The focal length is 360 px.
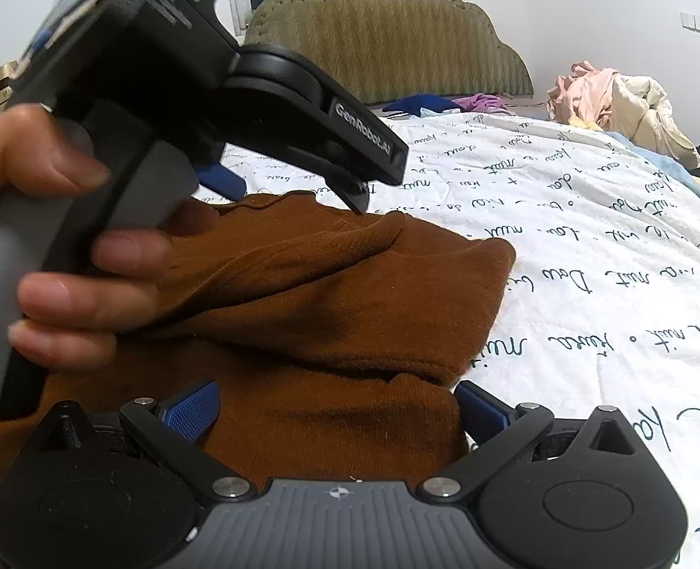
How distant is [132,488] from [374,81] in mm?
1662

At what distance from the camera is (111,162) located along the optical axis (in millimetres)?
84

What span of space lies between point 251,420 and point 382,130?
134mm

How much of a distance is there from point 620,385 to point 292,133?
19.8 cm

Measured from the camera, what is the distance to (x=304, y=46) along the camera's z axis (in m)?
1.20

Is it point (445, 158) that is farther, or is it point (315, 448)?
point (445, 158)

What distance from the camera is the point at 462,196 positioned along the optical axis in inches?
14.47

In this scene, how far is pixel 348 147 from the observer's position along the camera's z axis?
114mm

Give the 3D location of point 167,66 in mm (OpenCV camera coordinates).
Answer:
(-46, -57, 71)

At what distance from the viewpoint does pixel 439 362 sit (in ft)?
0.53

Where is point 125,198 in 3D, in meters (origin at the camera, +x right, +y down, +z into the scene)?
(-0.069, -0.027, 0.093)

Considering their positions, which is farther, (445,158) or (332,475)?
(445,158)

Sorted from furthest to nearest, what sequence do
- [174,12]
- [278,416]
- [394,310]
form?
1. [394,310]
2. [278,416]
3. [174,12]

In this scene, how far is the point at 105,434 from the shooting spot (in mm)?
71

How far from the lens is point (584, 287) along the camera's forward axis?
0.711 ft

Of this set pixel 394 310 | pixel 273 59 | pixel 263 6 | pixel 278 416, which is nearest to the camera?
pixel 273 59

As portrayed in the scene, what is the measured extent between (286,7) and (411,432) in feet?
4.95

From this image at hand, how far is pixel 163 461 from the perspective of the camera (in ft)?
0.20

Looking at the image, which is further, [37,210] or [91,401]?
[91,401]

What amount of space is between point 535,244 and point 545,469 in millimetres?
252

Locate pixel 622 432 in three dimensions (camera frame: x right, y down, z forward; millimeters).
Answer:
(71, 37, 66)

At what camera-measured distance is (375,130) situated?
121 mm

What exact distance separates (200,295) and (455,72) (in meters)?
1.88
